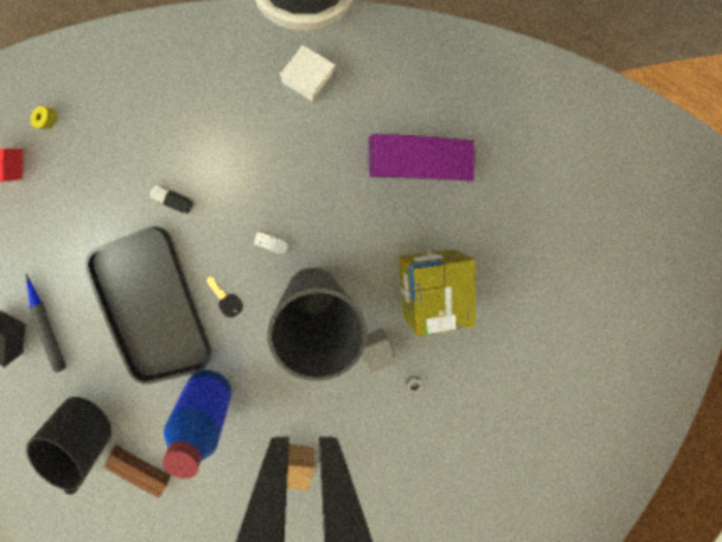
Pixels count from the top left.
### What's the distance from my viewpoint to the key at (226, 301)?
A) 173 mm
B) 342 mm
B)

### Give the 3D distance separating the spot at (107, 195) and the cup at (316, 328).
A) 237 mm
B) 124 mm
A)

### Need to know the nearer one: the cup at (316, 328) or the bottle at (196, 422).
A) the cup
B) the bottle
B)

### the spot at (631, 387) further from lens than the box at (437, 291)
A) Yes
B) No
A)

